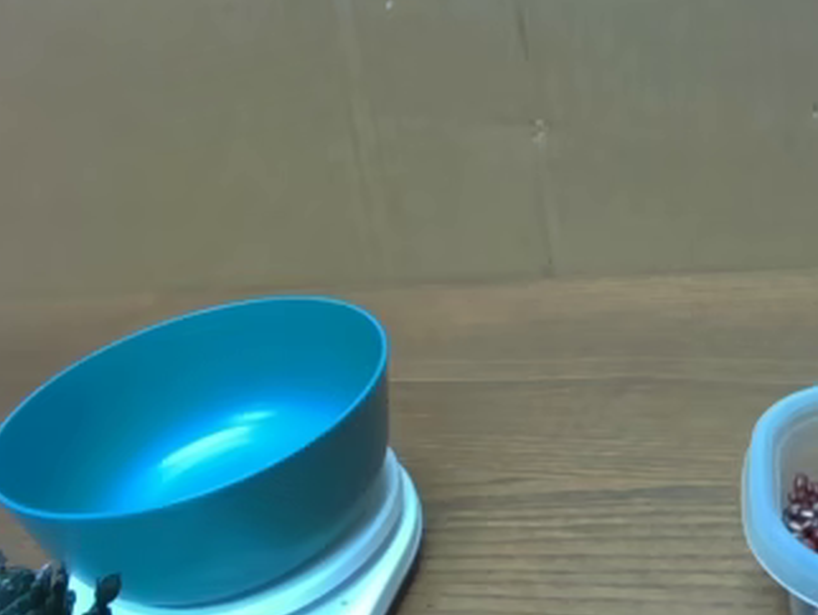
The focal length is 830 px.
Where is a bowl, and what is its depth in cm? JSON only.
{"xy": [186, 463], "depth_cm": 40.9}
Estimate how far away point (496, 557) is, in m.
0.378
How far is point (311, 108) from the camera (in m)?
0.659
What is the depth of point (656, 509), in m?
0.391
